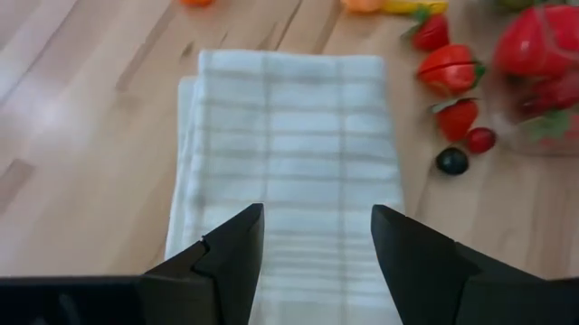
> Along the gripper's pointing direction, how far is the fingertip plane from the dark berry at 450,158, in mm? A rough figure will do. Just the number.
133
> By how much, and which way, is the dark berry at 450,158 off to the side of the gripper, in mm? A rough figure will do.
right 121
> How far away is the cloth at 286,134 from the hand's fingertips, in mm? A rough figure will do. Just the number.
140
